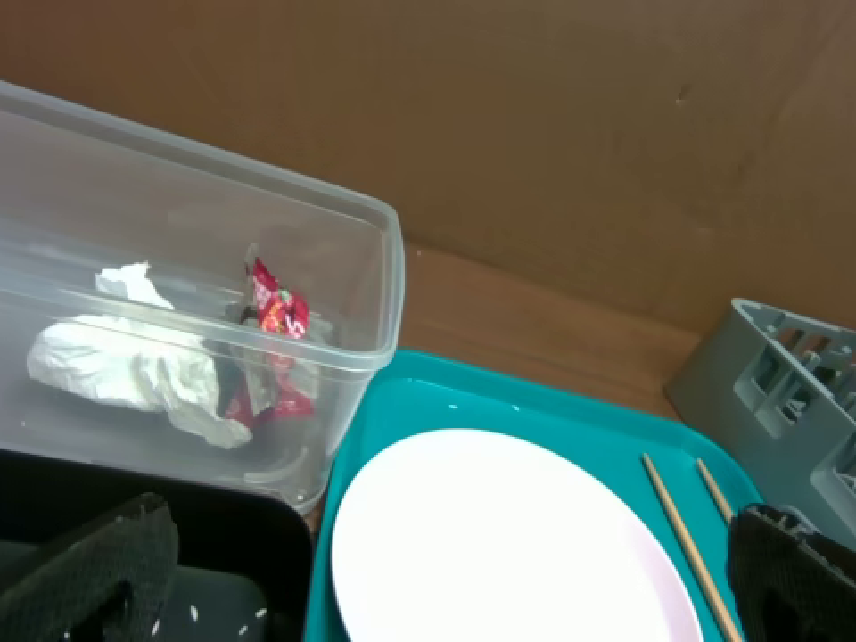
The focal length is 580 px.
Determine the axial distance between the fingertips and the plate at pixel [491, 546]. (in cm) 14.8
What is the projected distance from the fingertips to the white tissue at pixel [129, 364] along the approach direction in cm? 17.0
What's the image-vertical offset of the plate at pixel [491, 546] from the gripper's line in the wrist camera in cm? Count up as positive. -16.5
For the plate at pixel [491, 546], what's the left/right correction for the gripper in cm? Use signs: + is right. 1.9
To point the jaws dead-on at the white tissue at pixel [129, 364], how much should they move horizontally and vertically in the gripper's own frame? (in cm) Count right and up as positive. (-15.7, -6.9)
